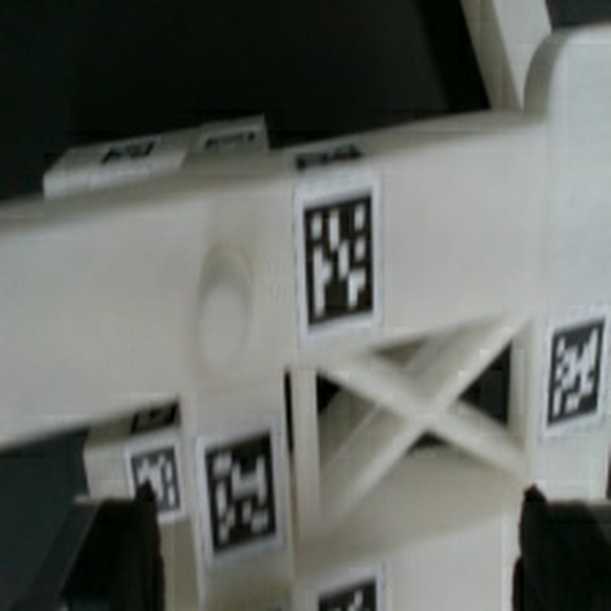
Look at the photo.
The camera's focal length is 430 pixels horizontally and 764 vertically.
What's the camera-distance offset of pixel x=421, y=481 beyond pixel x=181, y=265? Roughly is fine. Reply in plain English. Just about 5 cm.
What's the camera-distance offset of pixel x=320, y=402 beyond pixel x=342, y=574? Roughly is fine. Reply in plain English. Just about 9 cm.
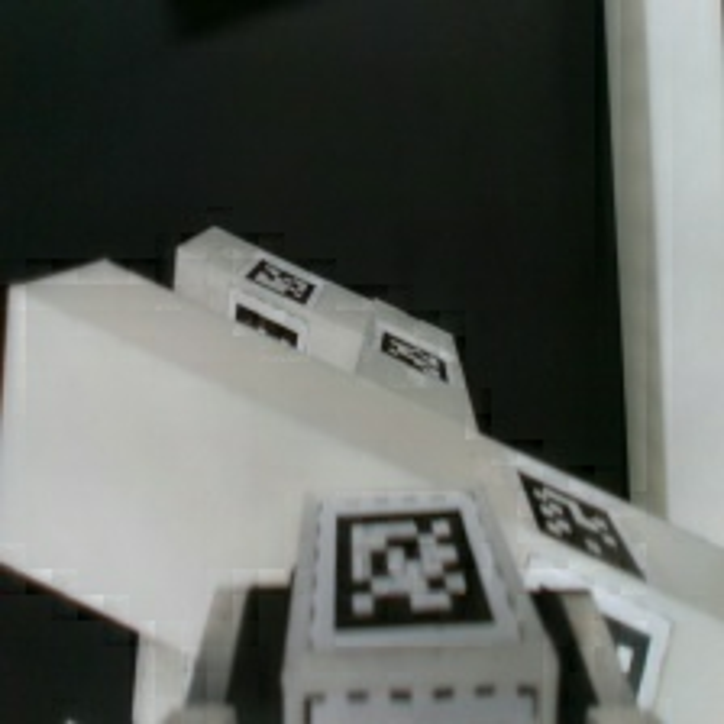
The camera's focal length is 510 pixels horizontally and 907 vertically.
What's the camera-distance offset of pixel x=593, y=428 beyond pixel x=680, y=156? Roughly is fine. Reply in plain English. Just about 4 cm.
